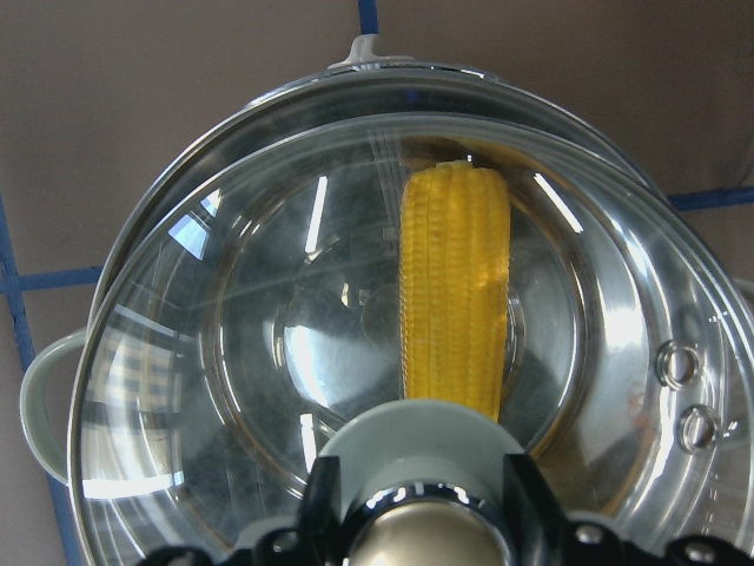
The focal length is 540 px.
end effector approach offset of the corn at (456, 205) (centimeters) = 7.7
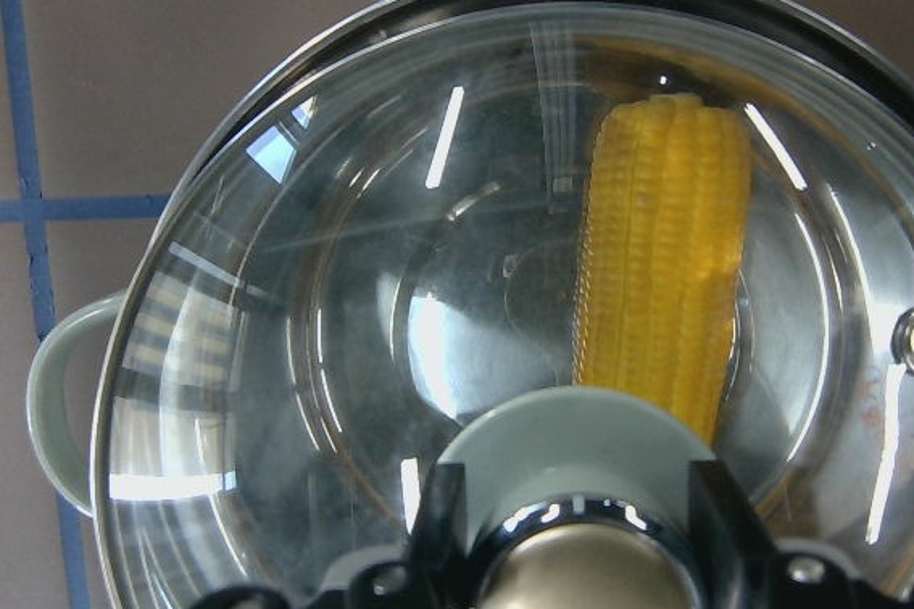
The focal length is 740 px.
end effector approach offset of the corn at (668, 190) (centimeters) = 6.5
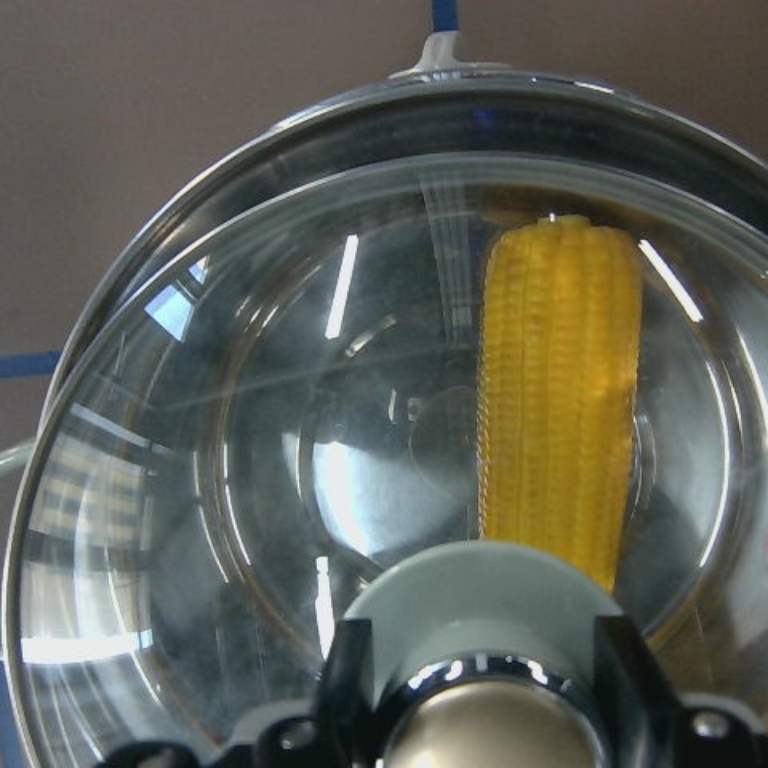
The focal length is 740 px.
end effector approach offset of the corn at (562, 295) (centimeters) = 6.6
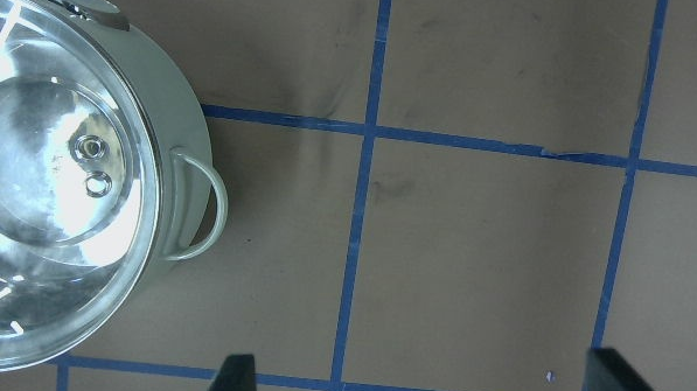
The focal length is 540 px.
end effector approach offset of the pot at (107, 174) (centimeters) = 22.5
